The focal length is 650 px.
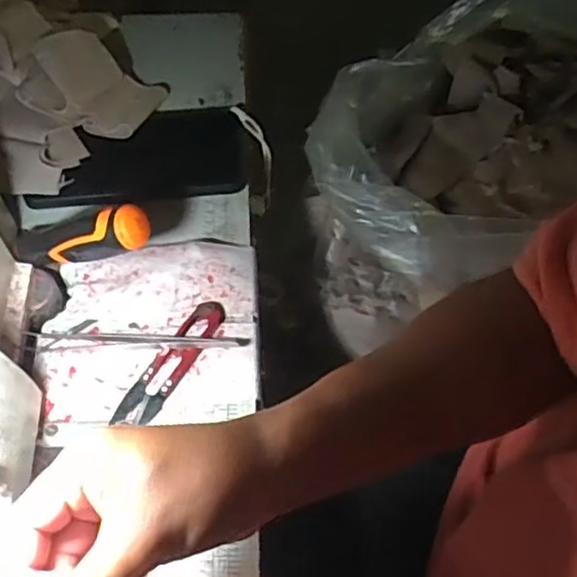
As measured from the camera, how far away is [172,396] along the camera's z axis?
0.419m

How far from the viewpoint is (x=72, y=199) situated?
48.8 centimetres

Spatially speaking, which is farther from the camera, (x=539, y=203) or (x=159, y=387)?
(x=539, y=203)

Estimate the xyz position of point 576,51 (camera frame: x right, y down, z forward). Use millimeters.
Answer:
(263, -216, 602)

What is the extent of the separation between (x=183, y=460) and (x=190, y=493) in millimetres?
13

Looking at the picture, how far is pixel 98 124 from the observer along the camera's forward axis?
0.507 meters

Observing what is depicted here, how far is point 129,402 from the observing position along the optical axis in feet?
1.367

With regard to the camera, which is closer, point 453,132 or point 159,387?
point 159,387

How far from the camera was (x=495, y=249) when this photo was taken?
0.438m

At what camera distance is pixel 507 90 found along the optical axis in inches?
22.38

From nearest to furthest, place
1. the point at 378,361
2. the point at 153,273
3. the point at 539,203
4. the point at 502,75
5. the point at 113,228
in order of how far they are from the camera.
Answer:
the point at 378,361
the point at 113,228
the point at 153,273
the point at 539,203
the point at 502,75

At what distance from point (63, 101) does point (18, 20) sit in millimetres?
77

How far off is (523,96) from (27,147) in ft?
1.339

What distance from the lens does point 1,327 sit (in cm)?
41.5

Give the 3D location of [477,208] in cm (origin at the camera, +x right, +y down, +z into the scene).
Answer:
(15.9, -6.7, 54.9)

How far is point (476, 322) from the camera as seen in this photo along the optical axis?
33.0 centimetres

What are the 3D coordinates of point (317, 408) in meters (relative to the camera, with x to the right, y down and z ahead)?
(0.013, 0.053, 0.286)

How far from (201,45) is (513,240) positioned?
349 millimetres

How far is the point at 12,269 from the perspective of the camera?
441mm

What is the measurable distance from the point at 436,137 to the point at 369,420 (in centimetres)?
33.6

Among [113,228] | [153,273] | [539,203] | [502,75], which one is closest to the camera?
[113,228]

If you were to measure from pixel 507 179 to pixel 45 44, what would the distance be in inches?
14.75

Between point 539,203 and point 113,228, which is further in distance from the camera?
point 539,203
